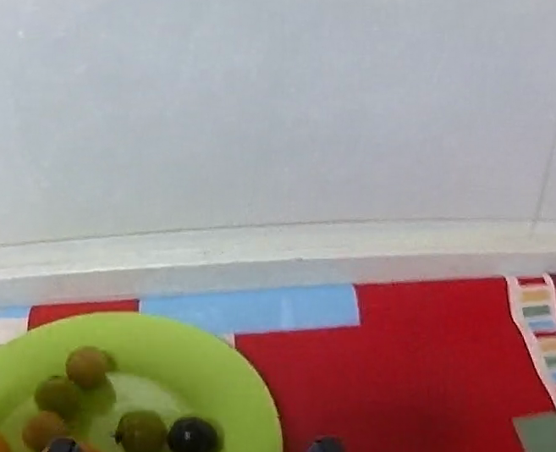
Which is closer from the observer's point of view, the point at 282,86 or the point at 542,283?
the point at 282,86

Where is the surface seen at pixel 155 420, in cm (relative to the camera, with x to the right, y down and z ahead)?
(-6.4, 10.3, 25.7)

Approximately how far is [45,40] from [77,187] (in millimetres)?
104

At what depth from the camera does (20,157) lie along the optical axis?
1.035 feet

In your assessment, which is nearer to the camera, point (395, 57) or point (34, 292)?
point (395, 57)

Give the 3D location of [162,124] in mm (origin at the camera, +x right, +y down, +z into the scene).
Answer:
(-70, -65, 319)

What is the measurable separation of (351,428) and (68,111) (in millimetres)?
259

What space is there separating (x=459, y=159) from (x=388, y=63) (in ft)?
0.288

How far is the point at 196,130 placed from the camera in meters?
0.323

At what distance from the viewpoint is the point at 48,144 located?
31.4 centimetres

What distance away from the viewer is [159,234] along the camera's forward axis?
35.9 centimetres

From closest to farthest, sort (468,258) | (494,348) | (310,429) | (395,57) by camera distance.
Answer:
(310,429), (395,57), (494,348), (468,258)

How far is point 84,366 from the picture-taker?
0.293 meters

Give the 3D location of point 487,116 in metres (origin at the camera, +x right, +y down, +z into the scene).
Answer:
(0.146, -0.079, 0.337)

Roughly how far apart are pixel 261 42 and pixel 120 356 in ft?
0.706

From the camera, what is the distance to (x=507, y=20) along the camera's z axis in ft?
0.989

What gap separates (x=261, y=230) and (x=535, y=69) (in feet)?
0.748

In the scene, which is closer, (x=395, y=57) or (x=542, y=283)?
(x=395, y=57)

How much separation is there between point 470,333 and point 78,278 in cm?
28.3

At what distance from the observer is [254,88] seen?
12.36 inches

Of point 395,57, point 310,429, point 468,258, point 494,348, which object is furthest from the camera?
point 468,258

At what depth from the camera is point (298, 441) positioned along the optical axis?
277 millimetres

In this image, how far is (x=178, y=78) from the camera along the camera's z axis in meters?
0.304
